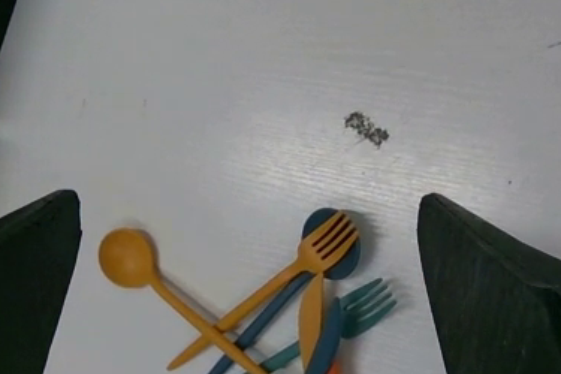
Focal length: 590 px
Input: Is the teal fork at 368,302 further left than the gripper is? Reply YES or NO.
Output: NO
Input: Determine the axial distance between the fingertips and the yellow spoon at 129,258.
Output: around 0.119 meters
Input: Left or right of the claw is the yellow spoon at 129,258?
Output: left
Input: how much further does the gripper need to advance to be level with the yellow fork at 329,241
Output: around 0.092 meters
Input: Is the yellow fork at 329,241 on the gripper's right or left side?
Output: right
Input: Please estimate how far the teal fork at 368,302 lies ahead of the gripper tips along its pointing axis.
Output: around 0.060 meters
